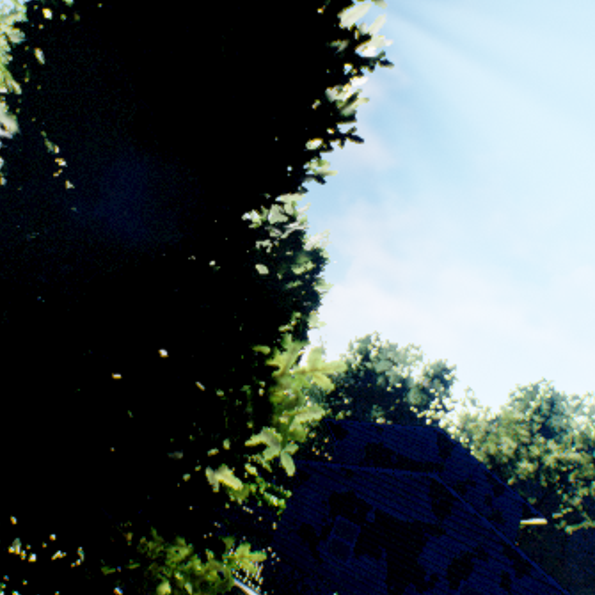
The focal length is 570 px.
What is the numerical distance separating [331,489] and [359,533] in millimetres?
1951

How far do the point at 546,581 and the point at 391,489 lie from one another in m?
6.06

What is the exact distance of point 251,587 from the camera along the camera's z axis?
21265 mm

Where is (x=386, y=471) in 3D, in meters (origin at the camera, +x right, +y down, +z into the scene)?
(3.45, 7.03, 25.23)

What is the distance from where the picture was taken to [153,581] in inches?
261

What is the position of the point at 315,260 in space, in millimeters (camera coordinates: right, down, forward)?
(1391, -3865, 55847)

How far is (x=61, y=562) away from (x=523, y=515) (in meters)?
35.2

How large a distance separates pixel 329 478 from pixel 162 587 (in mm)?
19244

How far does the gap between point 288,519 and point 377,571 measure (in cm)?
390

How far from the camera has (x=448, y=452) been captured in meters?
35.3

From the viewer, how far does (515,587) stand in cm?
2392

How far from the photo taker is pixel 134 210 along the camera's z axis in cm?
491

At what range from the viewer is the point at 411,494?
25.3 meters

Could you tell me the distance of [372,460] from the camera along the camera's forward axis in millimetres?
35583

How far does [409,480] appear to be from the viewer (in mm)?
25529

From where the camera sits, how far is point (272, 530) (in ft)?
138

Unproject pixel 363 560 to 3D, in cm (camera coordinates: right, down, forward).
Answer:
(239, 1035, 2472)

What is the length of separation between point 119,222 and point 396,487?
2250 cm
